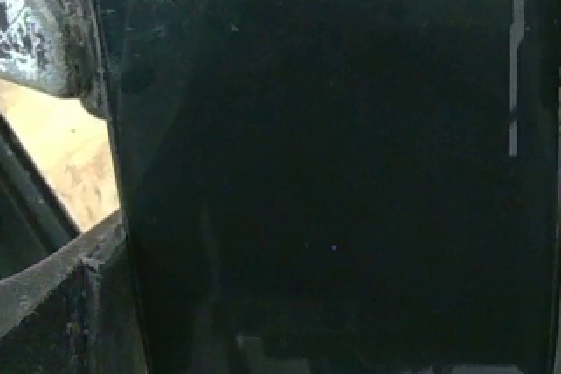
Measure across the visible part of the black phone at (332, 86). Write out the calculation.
True size ≈ 6.8 cm
Edges: (105, 86), (558, 86)
Apparent size = 558 − 105 = 453 px
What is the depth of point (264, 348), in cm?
12.8
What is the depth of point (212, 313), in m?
0.126
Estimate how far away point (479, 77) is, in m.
0.113
